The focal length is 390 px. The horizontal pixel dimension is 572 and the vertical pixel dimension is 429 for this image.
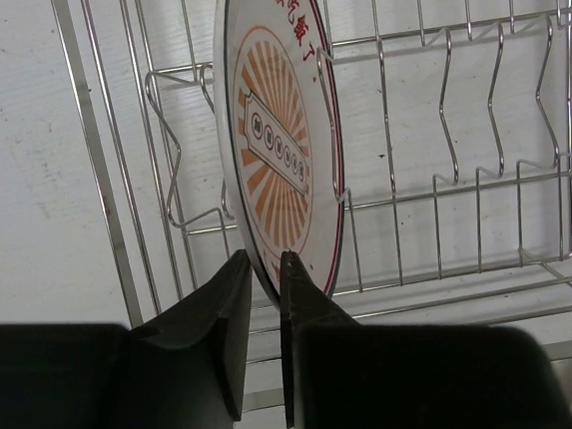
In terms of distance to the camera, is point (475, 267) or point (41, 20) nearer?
point (41, 20)

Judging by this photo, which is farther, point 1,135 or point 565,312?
point 565,312

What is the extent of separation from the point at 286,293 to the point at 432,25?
0.854 feet

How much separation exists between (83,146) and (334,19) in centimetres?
20.2

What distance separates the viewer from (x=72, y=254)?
296mm

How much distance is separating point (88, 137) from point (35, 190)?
2.25 inches

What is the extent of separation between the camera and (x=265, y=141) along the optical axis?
162 millimetres

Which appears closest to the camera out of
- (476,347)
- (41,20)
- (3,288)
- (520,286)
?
(476,347)

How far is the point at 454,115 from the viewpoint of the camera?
0.958 feet

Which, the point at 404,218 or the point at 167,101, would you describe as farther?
the point at 404,218

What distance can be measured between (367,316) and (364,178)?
10.9 centimetres

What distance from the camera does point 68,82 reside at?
274 mm

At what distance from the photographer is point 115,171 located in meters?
0.287

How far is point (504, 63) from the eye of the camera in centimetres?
28.7

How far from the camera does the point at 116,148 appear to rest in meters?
0.284

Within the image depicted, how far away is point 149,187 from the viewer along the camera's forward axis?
290 millimetres

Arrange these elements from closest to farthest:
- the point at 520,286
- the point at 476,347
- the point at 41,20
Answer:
the point at 476,347 < the point at 41,20 < the point at 520,286

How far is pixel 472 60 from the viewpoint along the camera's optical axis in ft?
0.937

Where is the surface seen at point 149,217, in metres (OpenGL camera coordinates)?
(-0.103, -0.003, -0.294)

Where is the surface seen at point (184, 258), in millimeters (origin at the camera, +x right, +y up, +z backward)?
(-79, -34, -301)

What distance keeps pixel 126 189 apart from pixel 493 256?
29.1 cm

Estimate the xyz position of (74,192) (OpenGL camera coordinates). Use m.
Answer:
(-0.158, 0.017, -0.288)

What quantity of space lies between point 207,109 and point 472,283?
24.9 cm
